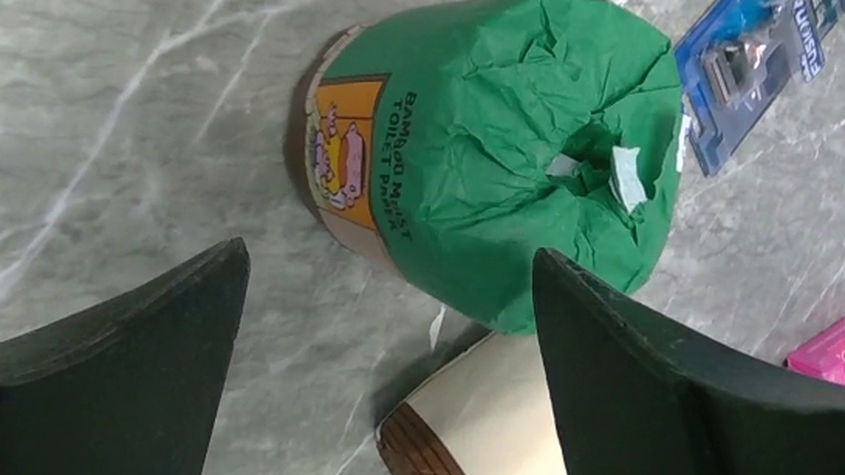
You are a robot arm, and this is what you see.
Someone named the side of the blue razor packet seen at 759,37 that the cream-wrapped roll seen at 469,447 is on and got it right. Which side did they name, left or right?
left

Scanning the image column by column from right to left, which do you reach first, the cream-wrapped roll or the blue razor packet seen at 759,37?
the blue razor packet

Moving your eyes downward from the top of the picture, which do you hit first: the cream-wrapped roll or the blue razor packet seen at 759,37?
the blue razor packet

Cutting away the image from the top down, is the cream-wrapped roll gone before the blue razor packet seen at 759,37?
no

